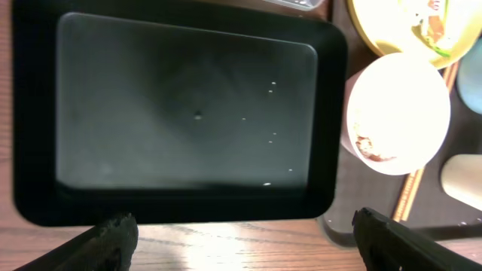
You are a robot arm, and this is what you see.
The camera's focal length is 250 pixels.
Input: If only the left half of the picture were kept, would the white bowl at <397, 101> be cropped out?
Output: yes
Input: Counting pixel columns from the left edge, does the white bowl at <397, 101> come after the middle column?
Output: yes
